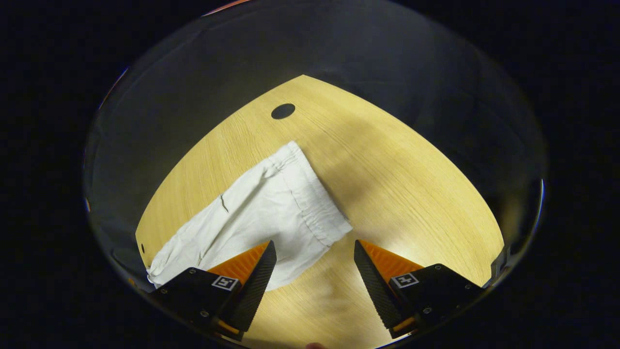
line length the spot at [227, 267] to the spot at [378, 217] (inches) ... 7
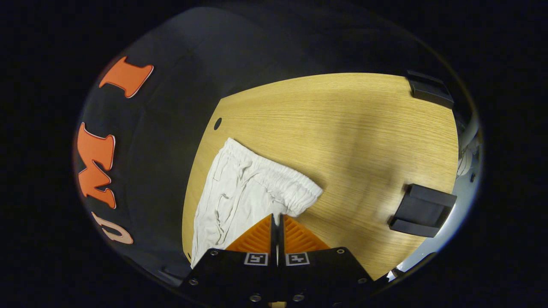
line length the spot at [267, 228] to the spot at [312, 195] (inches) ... 3
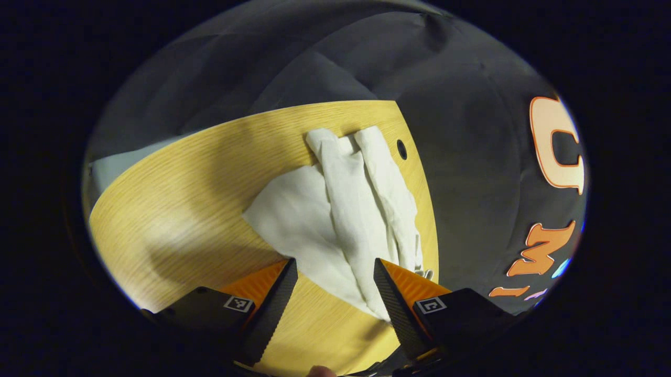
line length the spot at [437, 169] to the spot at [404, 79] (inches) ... 11
